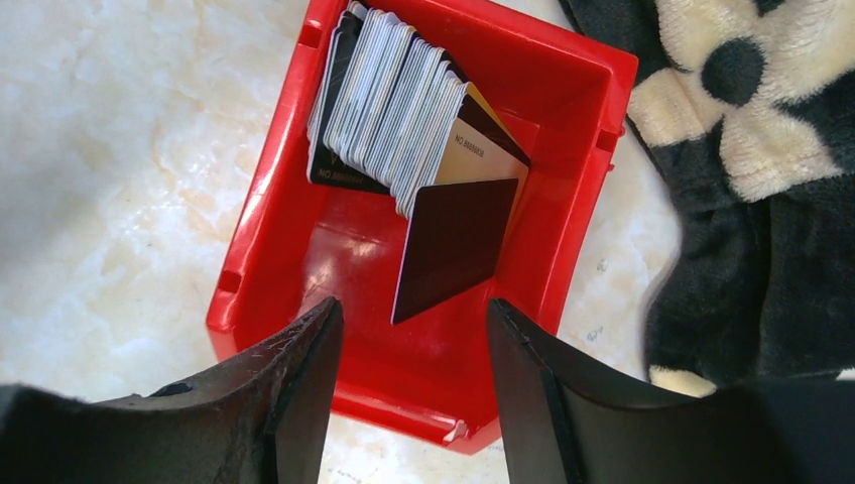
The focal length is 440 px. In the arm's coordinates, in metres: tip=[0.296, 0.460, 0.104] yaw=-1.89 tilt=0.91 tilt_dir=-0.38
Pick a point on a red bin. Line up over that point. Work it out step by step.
Red bin: at (316, 249)
Going straight down, the gripper lands at: (413, 301)
Offset right in the image ≈ -0.046 m
Offset up in the image ≈ 0.021 m
Image right, in the arm's axes = (cos(yaw), sin(yaw)) = (cos(-1.89), sin(-1.89)) = (-0.314, -0.949)
Image up, in the arm's axes = (-sin(yaw), cos(yaw)) = (0.949, -0.314)
Move = offset right * image right + offset up * image up = -0.046 * (-0.314, -0.949) + 0.021 * (0.949, -0.314) = (0.034, 0.037) m
New position = tip + move = (0.296, 0.460) + (0.034, 0.037) = (0.330, 0.497) m
Distance to move = sqrt(0.034^2 + 0.037^2) = 0.050 m
Lined up before the move (within 0.02 m)? 0.050 >= 0.02, so no
